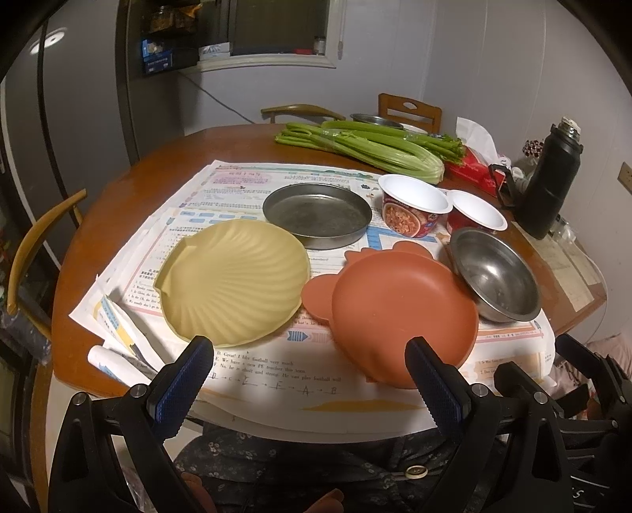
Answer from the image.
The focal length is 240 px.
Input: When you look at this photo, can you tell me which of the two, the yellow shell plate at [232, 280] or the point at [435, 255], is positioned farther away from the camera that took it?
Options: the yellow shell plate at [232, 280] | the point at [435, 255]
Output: the point at [435, 255]
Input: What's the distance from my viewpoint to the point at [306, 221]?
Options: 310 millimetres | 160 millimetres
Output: 310 millimetres
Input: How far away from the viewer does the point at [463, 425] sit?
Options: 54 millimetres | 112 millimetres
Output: 54 millimetres
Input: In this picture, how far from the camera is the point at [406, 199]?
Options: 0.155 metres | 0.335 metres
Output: 0.335 metres
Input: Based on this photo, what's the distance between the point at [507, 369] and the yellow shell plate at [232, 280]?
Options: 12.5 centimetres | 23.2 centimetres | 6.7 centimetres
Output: 23.2 centimetres
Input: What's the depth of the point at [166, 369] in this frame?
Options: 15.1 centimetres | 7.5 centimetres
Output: 7.5 centimetres
